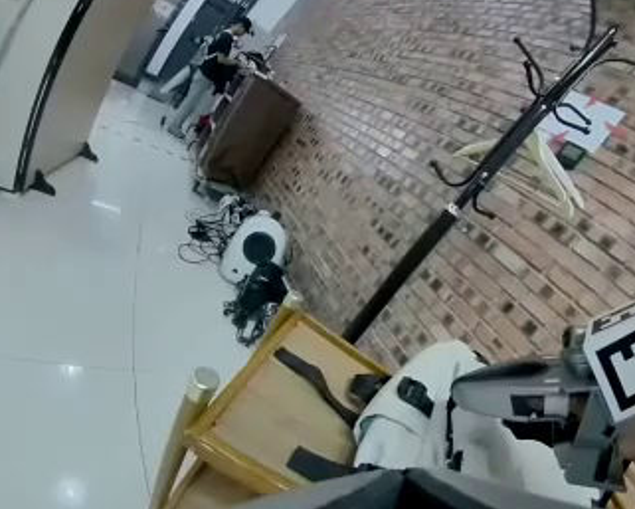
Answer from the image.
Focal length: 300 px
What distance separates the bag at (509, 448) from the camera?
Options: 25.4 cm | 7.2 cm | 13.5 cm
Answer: 25.4 cm
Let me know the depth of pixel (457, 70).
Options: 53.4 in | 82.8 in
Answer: 53.4 in
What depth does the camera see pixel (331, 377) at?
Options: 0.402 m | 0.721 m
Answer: 0.402 m
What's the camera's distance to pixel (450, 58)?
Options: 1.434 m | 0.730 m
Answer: 1.434 m
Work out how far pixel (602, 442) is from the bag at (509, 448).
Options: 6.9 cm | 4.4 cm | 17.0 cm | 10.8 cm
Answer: 17.0 cm
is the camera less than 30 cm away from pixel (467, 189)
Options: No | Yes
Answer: No
